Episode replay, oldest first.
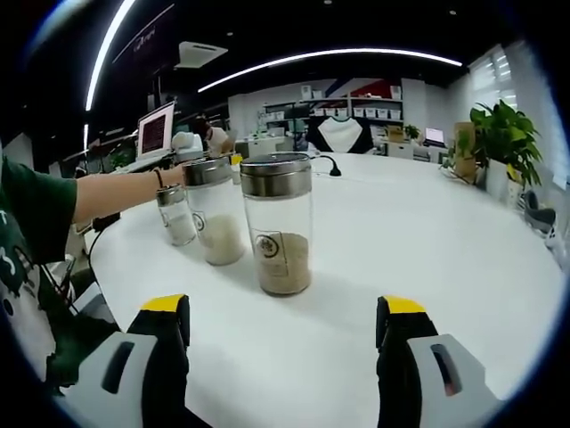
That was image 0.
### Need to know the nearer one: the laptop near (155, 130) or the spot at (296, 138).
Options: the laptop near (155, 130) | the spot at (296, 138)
the laptop near (155, 130)

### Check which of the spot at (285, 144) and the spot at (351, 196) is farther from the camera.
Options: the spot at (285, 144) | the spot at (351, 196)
the spot at (285, 144)

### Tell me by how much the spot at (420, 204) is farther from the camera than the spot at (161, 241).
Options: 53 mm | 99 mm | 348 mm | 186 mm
53 mm

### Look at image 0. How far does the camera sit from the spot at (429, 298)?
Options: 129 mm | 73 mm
129 mm

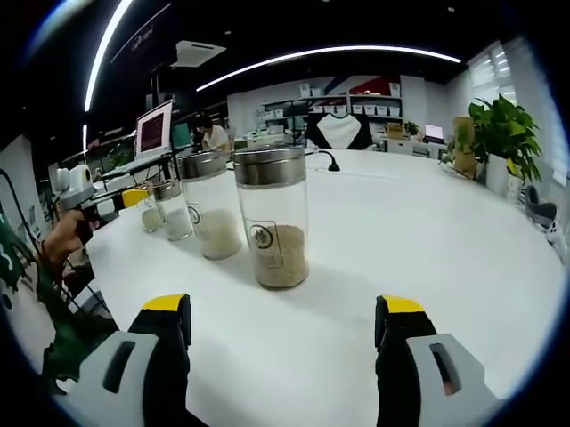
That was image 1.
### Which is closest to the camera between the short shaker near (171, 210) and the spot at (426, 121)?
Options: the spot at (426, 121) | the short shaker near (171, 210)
the short shaker near (171, 210)

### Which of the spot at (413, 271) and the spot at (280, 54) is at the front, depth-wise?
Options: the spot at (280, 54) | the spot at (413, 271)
the spot at (413, 271)

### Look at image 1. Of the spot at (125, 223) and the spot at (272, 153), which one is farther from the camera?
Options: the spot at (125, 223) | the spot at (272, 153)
the spot at (125, 223)

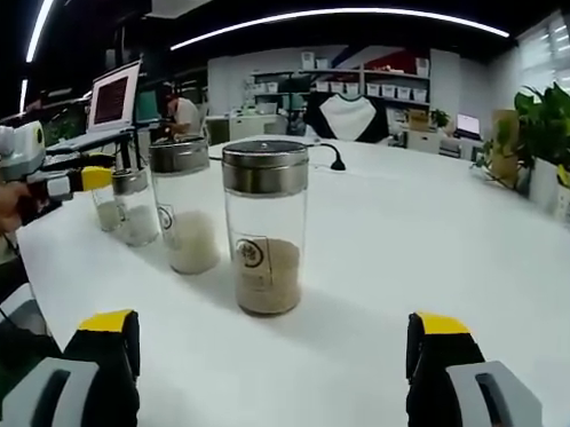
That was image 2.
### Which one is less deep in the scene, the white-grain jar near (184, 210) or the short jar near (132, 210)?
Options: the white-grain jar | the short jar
the white-grain jar

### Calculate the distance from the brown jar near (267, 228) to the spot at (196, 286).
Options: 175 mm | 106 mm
106 mm

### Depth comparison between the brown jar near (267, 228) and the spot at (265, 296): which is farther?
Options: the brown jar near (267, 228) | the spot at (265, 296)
the spot at (265, 296)

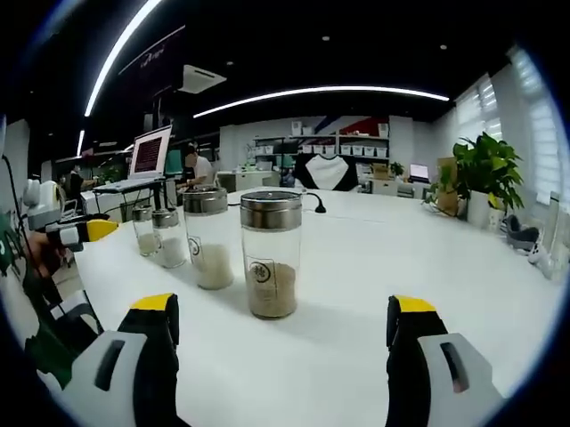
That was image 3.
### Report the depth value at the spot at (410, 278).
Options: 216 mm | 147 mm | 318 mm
216 mm

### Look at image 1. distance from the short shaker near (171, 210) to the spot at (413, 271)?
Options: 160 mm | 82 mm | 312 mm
312 mm

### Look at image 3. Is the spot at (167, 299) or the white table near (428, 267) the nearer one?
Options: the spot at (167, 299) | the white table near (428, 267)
the spot at (167, 299)

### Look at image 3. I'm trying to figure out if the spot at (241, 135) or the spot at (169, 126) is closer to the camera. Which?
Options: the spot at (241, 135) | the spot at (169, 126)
the spot at (169, 126)

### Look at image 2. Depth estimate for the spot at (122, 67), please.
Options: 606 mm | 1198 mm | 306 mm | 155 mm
606 mm

